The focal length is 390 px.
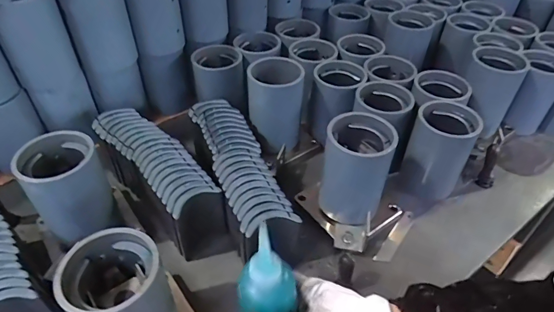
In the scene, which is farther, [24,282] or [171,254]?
[171,254]

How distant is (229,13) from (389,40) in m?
0.296

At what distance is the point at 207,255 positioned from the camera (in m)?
0.489

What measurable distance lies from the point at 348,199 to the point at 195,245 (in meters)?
0.215

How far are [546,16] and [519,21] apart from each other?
9.38 inches

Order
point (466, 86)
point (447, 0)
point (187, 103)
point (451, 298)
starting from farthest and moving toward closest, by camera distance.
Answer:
point (447, 0) → point (187, 103) → point (466, 86) → point (451, 298)

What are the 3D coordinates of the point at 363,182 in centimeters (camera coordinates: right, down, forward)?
(11.5, 3.6, 51.2)

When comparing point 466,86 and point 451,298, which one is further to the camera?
point 466,86

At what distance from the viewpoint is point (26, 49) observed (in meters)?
0.500

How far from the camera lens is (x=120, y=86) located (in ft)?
1.982

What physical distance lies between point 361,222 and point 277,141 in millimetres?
175

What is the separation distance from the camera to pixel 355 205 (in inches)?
21.20

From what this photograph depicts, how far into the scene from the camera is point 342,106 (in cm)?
56.9

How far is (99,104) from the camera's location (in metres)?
0.607

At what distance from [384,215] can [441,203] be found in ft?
0.338

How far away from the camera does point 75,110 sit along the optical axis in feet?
1.873

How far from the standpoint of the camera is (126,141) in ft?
1.683

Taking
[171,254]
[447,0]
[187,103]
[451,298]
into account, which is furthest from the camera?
[447,0]

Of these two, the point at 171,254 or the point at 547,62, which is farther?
the point at 547,62

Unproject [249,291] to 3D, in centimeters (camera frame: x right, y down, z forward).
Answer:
(-2.7, 12.9, 36.8)

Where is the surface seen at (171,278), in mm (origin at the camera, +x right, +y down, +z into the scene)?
(-125, 144, 454)

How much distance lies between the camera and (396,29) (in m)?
0.667

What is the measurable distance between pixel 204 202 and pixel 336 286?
0.591 ft
